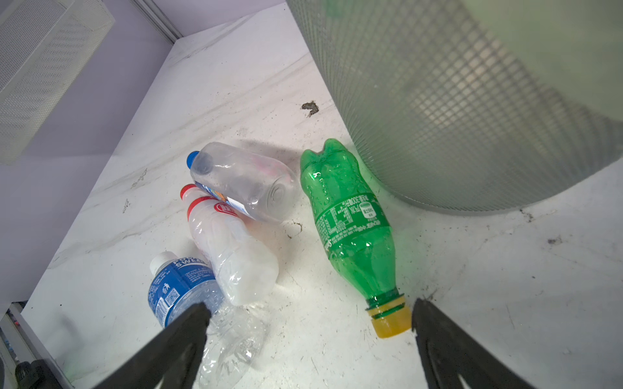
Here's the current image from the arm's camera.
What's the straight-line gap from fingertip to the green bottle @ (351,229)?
0.085 m.
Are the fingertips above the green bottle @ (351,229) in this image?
No.
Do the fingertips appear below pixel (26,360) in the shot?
No.
